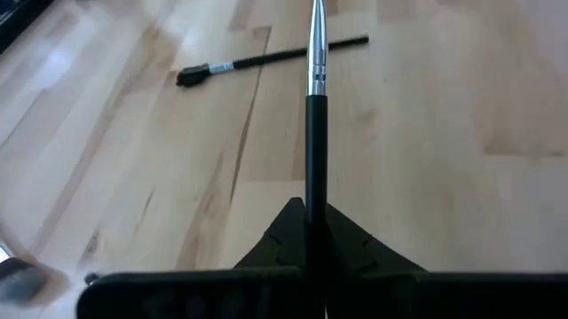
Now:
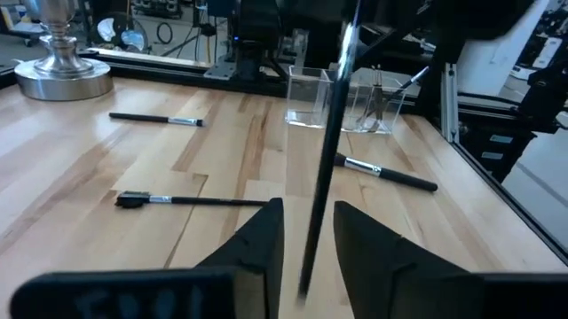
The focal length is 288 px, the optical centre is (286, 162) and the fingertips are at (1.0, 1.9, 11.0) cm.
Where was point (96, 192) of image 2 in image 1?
[157, 77]
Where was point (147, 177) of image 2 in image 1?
[204, 46]
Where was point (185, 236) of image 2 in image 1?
[257, 104]
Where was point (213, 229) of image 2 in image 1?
[289, 91]
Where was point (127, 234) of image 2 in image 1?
[195, 114]
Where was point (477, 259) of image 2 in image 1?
out of view
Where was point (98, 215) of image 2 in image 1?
[164, 100]
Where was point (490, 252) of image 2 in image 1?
out of view
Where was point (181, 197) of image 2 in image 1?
[244, 59]
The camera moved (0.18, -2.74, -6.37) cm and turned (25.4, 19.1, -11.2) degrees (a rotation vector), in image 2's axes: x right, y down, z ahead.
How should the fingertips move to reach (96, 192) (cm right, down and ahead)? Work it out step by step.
In image 1: (157, 77)
Lens distortion: small
Without the rotation = (157, 77) rotated by (-25.4, -19.1, 11.2) degrees = (39, 165)
Parallax in x = 39 - 96 = -57 px
Pixels from centre = 39 - 286 = -247 px
Depth = (focal length × move right - pixels from centre × move ahead) / parallax = (288 × 0.18 - (-247) × (-6.37)) / (-57) = (51.84 - 1573.39) / (-57) = -1521.55 / (-57) = 26.7 cm
Right of the camera ≈ -17.8 cm
Down from the camera ≈ 2.9 cm
From the fingertips = (right, down, depth) - fingertips = (-17.8, 2.9, 26.7) - (1.0, 1.9, 11.0) = (-18.8, 1.0, 15.7) cm
Between the fingers? no
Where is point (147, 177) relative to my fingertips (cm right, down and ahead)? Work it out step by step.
In image 1: (204, 46)
Lens distortion: small
Without the rotation = (204, 46) rotated by (-25.4, -19.1, 11.2) degrees = (112, 149)
Parallax in x = 112 - 147 = -35 px
Pixels from centre = 112 - 286 = -174 px
Depth = (focal length × move right - pixels from centre × move ahead) / parallax = (288 × 0.18 - (-174) × (-6.37)) / (-35) = (51.84 - 1108.38) / (-35) = -1056.54 / (-35) = 30.2 cm
Right of the camera = (x - centre x) × depth / focal length = (147 - 286) × 30.2 / 288 = -14.6 cm
Down from the camera = (y - centre y) × depth / focal length = (177 - 162) × 30.2 / 288 = 1.6 cm
From the fingertips = (right, down, depth) - fingertips = (-14.6, 1.6, 30.2) - (1.0, 1.9, 11.0) = (-15.6, -0.3, 19.2) cm
Between the fingers? no
